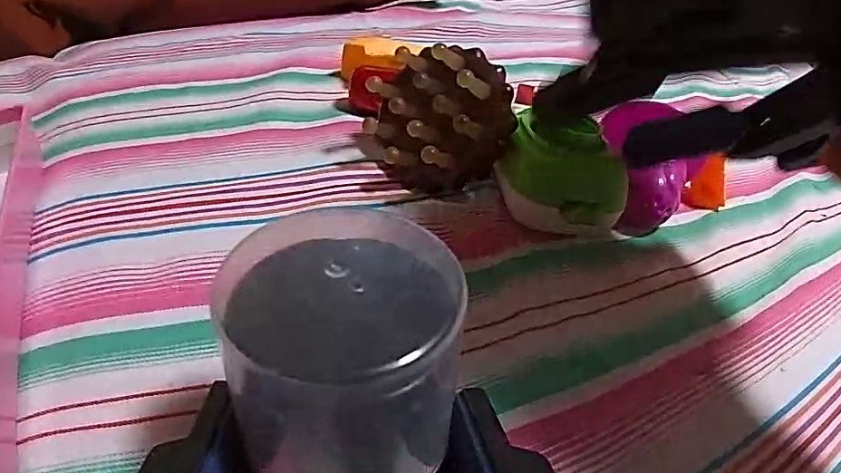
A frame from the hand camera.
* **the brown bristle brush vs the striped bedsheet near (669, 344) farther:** The brown bristle brush.
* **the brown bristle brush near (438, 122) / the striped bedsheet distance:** 5 inches.
